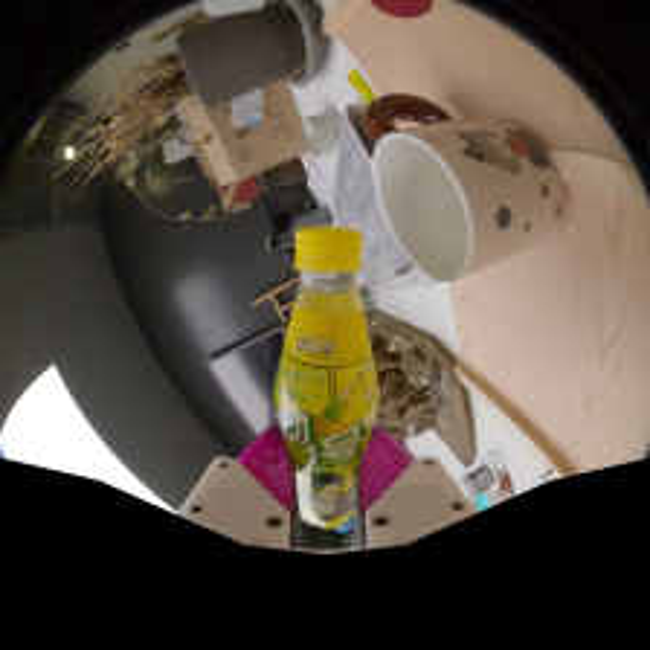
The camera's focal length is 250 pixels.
Query: camera to the spot at (198,477) distance pls
(A) 2.99 m
(B) 1.99 m
(C) 1.32 m
Result: (B)
Query: If I drew a straight line from the spot at (486,259) to the spot at (198,477), how long would it be?
(A) 4.11 m
(B) 2.83 m
(C) 1.95 m
(D) 5.96 m
Result: (B)
Query: Let me know the depth of the spot at (486,259).
(A) 0.10 m
(B) 0.06 m
Result: (A)
